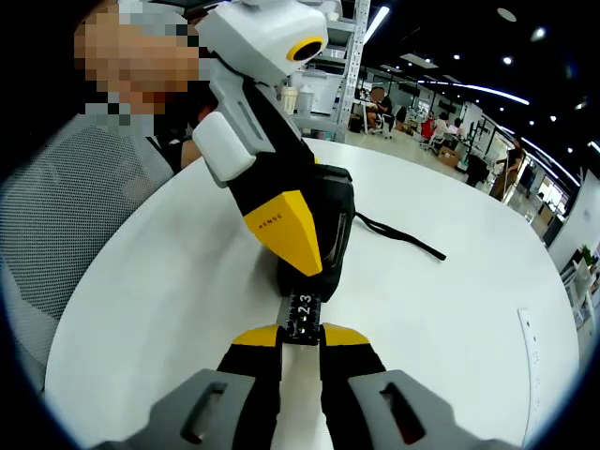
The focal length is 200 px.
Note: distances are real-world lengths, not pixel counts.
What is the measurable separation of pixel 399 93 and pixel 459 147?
7.476 ft

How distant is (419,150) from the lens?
3.73 m

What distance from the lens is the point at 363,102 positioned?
11.094ft

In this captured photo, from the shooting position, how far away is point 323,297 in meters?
0.14

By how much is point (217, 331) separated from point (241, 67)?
174 millimetres

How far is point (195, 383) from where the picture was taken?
0.150 ft

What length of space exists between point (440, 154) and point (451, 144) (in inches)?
23.43

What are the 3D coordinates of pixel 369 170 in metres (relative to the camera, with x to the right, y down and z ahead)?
(0.129, -0.119, 0.361)

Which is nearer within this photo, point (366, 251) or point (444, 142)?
point (366, 251)

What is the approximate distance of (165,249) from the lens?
165 millimetres

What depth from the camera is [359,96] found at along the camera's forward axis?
138.93 inches

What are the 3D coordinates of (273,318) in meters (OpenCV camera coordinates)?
(-0.023, 0.065, 0.136)

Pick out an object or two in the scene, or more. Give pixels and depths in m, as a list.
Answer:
- blade [302, 320]: 0.118 m

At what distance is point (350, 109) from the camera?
78.7cm

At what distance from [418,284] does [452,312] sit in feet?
0.17

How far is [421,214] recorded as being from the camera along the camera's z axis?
0.27 m

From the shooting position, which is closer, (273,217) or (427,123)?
(273,217)

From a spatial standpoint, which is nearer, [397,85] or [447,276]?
[447,276]
